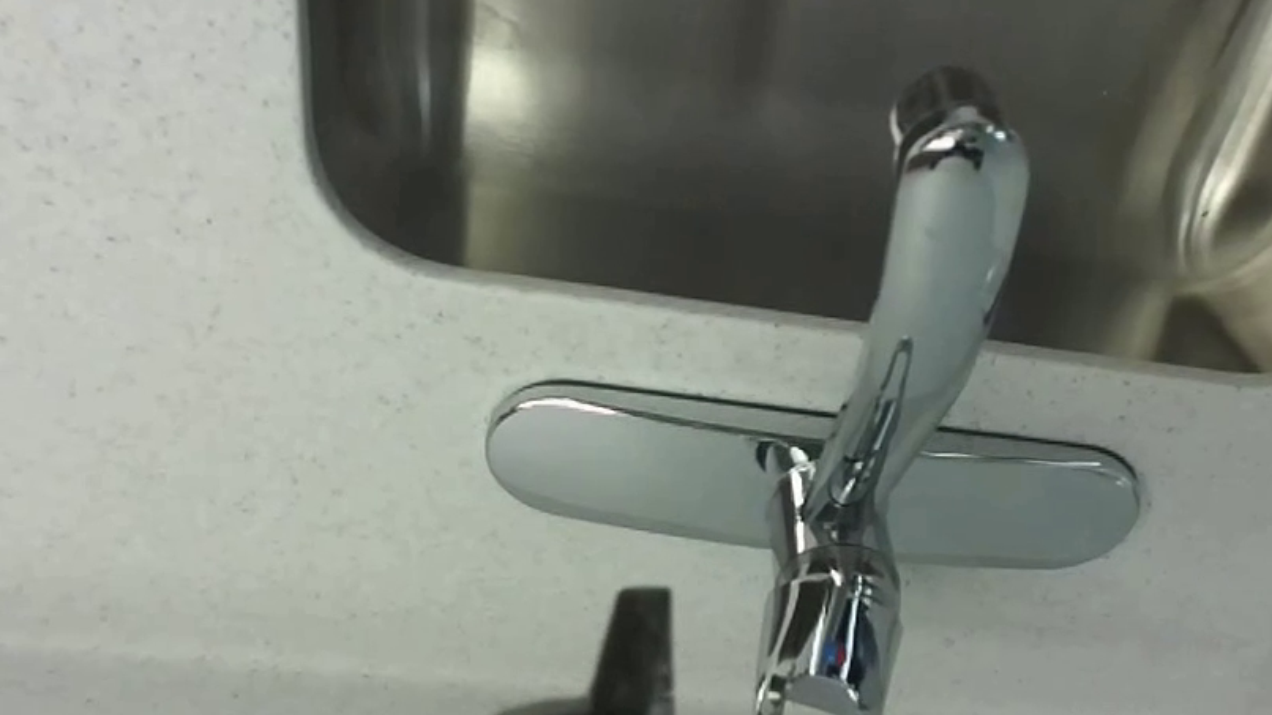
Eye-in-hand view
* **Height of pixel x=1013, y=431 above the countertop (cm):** 0.0
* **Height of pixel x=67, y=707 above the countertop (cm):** 3.2
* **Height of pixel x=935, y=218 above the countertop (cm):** 14.8
